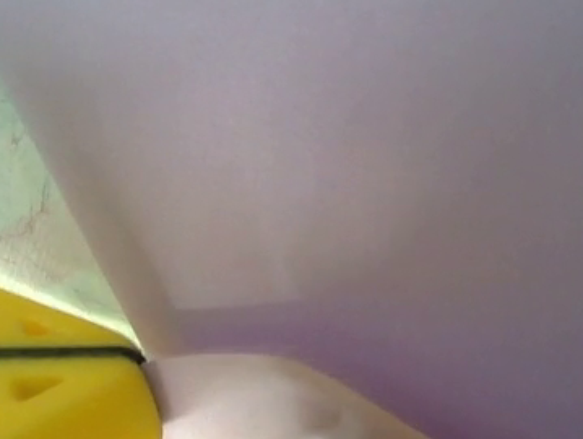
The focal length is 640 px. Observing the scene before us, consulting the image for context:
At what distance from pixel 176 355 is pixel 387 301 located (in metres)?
0.050

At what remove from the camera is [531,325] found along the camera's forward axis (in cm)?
5.8

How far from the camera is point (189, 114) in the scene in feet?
0.249

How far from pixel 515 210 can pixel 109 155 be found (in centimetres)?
5.8

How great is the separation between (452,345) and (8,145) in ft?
0.262

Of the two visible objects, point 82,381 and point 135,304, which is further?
point 135,304

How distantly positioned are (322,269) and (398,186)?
0.017 metres

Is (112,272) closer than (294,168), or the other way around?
(294,168)

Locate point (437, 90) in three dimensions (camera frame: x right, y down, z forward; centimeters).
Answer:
(1.2, -1.1, 5.4)

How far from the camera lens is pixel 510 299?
0.192 ft

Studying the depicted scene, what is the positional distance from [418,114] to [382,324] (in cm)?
2.6

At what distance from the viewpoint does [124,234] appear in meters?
0.098

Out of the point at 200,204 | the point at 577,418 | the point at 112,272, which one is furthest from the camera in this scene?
the point at 112,272

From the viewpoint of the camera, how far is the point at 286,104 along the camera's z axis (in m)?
0.065

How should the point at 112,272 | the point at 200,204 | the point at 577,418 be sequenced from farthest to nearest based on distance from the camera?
1. the point at 112,272
2. the point at 200,204
3. the point at 577,418

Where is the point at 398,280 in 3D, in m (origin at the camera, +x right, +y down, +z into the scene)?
(0.011, 0.006, 0.066)

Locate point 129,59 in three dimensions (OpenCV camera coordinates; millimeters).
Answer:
(-19, -19, 78)

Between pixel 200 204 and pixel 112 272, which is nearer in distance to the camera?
pixel 200 204

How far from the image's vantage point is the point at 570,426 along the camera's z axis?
0.198ft

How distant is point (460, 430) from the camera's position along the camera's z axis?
71 millimetres

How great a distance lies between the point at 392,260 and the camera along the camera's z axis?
0.066m

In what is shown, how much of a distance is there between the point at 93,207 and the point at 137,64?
30 millimetres

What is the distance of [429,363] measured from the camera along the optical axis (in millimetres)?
69
